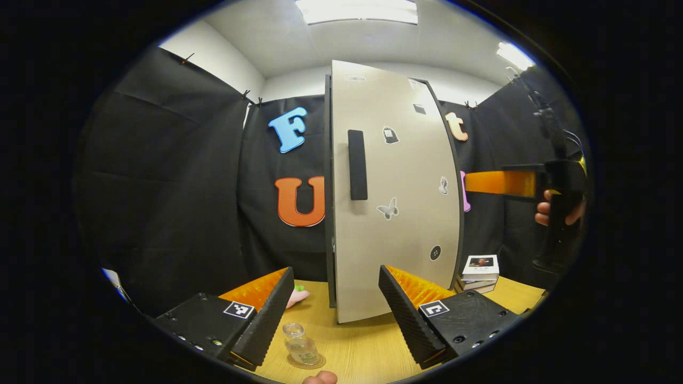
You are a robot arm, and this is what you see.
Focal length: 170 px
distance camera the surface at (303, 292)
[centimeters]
around 53.7 centimeters

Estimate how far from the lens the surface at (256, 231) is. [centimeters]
around 82.2 centimeters

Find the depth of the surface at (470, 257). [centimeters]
around 55.9 centimeters

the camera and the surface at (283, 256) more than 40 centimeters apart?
yes

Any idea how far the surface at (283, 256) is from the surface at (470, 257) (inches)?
around 36.5 inches

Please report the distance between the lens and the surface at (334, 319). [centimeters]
around 43.1 centimeters

